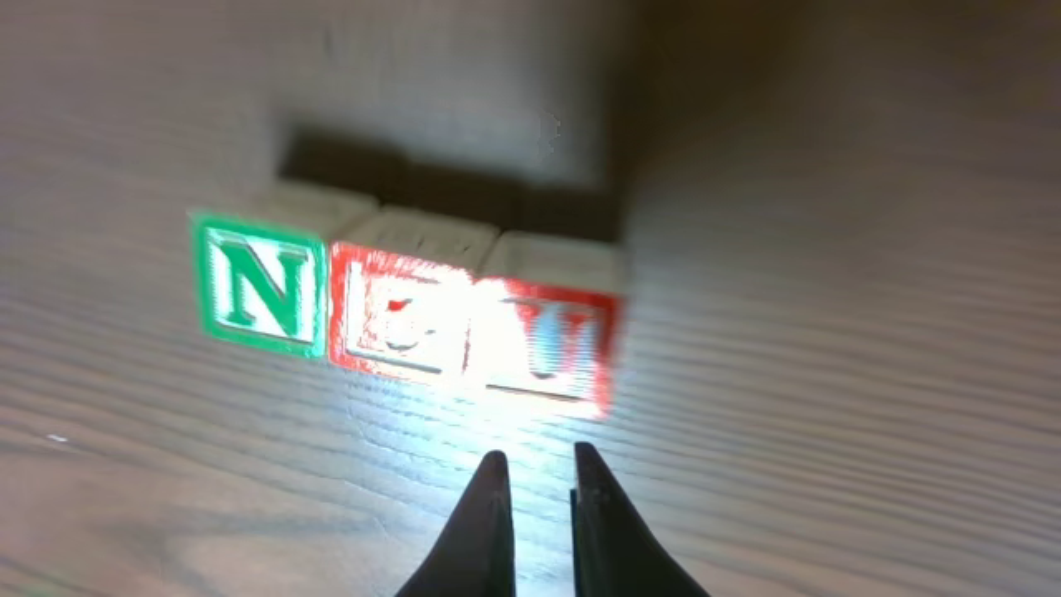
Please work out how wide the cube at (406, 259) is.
3.0 cm
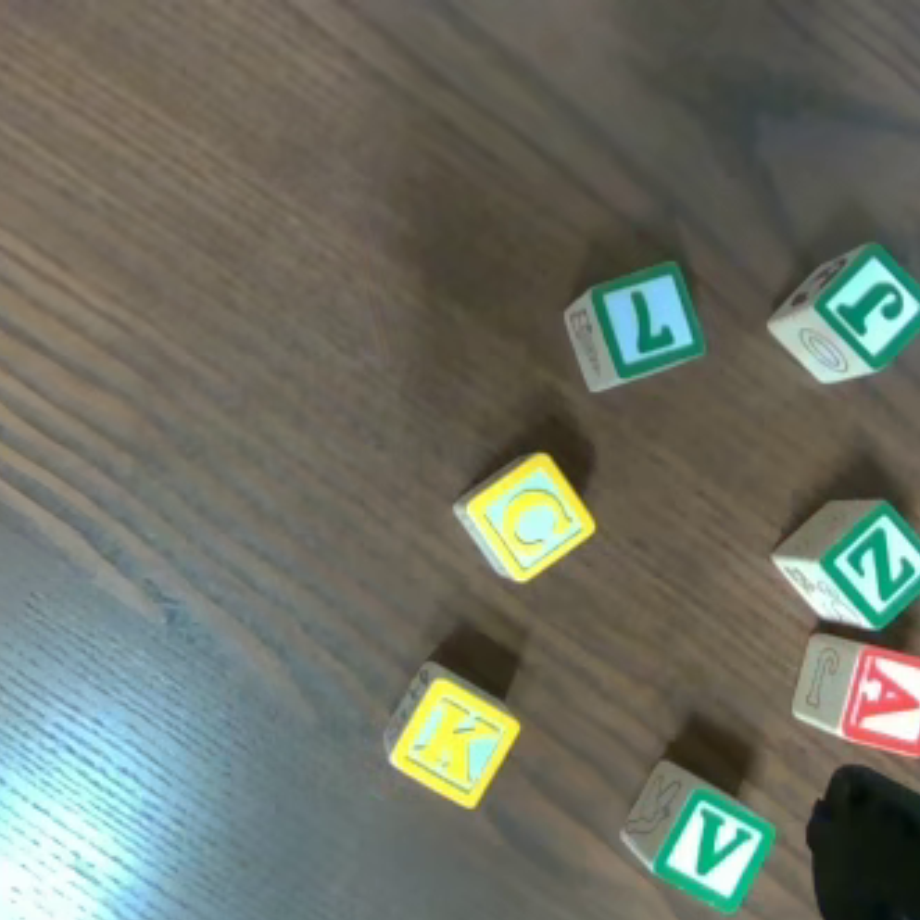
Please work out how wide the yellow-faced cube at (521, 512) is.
3.3 cm
